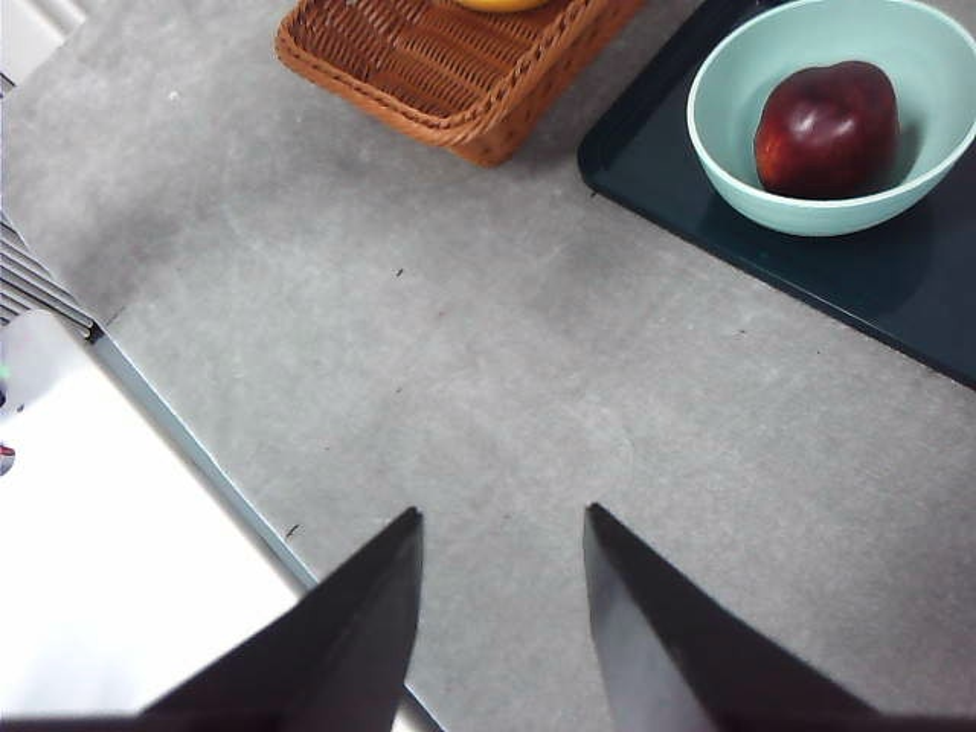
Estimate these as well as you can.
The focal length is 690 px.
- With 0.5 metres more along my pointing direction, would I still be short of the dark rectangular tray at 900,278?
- nope
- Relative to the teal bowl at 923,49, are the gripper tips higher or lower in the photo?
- lower
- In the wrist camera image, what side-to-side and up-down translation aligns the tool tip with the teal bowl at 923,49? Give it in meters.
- right: 0.190 metres; up: 0.092 metres
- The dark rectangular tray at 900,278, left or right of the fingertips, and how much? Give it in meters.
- right: 0.182 metres
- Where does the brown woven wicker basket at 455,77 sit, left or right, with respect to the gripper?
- left
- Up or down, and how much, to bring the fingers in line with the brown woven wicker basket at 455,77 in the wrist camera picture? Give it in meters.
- up: 0.084 metres
